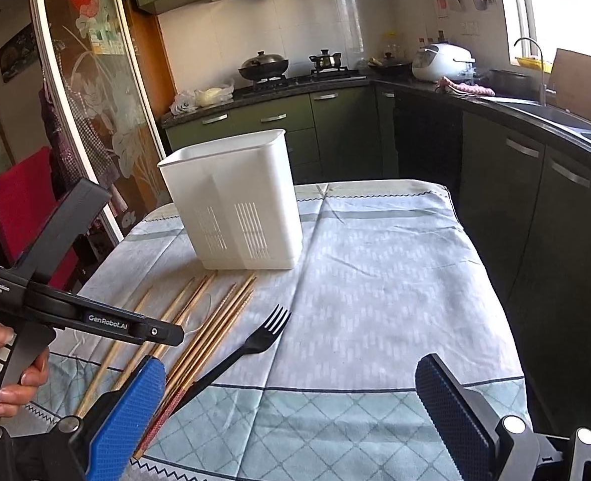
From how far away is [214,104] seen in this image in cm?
171.9

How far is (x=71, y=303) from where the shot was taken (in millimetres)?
151

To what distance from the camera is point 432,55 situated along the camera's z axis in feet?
3.957

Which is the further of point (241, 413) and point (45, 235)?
point (241, 413)

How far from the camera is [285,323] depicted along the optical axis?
294mm

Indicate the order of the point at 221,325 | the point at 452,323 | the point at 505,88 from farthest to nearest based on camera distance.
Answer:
the point at 505,88 → the point at 221,325 → the point at 452,323

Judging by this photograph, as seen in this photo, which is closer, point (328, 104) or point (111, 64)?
point (111, 64)

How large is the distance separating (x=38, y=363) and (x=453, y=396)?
0.250m

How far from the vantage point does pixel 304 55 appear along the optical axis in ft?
6.424

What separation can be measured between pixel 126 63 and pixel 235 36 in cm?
90.1

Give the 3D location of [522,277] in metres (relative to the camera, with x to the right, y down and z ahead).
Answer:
(0.696, 0.091, 0.750)

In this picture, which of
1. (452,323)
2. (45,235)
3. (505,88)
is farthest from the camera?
(505,88)

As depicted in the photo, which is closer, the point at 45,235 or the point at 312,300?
the point at 45,235

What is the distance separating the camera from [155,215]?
61.4 centimetres

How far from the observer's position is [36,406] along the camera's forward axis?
234 millimetres

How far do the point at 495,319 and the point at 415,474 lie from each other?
6.79 inches

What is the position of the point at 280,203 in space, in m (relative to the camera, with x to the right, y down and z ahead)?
(-0.016, -0.039, 0.321)

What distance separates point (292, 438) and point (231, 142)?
31.4 centimetres

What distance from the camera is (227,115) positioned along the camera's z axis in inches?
65.26

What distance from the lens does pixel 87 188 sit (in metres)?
0.177

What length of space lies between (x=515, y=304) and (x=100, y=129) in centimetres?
161.8

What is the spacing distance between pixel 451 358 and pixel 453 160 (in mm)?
1031

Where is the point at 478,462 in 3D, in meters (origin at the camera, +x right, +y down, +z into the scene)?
(0.052, 0.059, 0.056)
